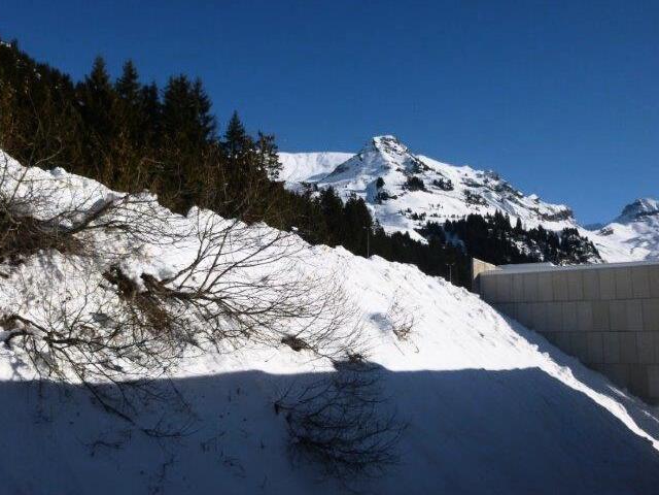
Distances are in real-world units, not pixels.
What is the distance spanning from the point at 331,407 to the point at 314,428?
0.67 m

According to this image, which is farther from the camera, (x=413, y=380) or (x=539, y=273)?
(x=539, y=273)

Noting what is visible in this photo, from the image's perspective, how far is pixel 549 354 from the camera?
633 inches

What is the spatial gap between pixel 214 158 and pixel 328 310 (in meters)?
3.89

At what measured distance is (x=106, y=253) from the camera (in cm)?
700

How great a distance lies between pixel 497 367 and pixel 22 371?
9783 mm

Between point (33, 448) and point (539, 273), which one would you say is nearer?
point (33, 448)

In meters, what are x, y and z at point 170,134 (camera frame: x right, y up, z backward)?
(-6.52, 4.62, -23.02)

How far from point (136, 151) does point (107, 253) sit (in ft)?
22.9

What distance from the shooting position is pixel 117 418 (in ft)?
17.6

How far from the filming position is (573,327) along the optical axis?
17548mm

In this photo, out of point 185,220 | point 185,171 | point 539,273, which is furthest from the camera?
point 539,273

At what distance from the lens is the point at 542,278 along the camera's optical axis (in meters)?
18.1

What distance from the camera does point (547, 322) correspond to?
1792 cm

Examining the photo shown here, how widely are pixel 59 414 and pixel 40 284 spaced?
1.74 m

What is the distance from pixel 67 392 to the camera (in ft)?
17.3

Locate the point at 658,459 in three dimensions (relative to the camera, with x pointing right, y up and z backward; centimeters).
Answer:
(659, -425, -1186)

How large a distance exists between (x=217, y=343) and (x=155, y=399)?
4.61ft

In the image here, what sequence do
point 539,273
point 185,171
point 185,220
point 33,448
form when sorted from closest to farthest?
point 33,448, point 185,220, point 185,171, point 539,273

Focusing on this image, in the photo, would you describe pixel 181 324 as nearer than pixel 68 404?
No

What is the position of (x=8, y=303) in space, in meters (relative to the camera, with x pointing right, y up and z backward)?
(-3.32, -0.58, -5.72)

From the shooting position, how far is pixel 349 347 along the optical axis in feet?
28.9

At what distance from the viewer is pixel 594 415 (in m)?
12.6
